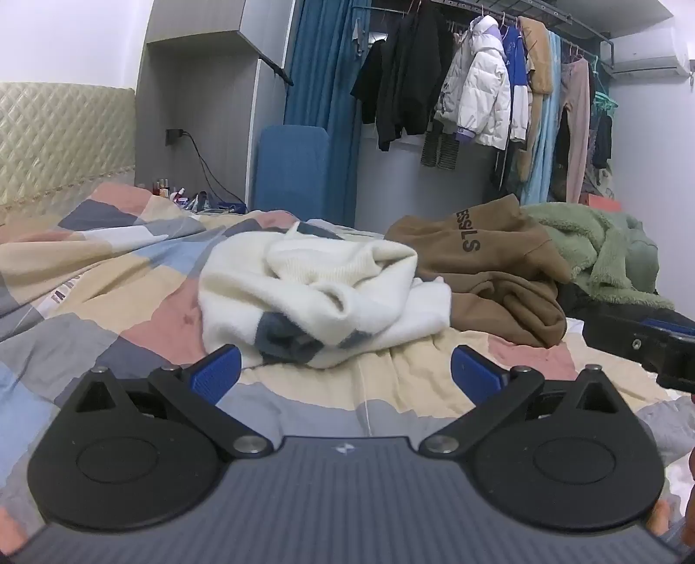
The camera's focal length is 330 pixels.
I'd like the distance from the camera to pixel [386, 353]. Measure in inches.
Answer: around 18.9 inches
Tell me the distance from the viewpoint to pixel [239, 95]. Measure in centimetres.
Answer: around 151.2 centimetres
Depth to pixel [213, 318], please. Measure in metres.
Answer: around 0.452 metres
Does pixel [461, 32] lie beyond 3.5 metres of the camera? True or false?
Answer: false
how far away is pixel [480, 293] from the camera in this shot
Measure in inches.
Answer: around 25.6 inches
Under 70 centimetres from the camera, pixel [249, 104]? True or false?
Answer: false
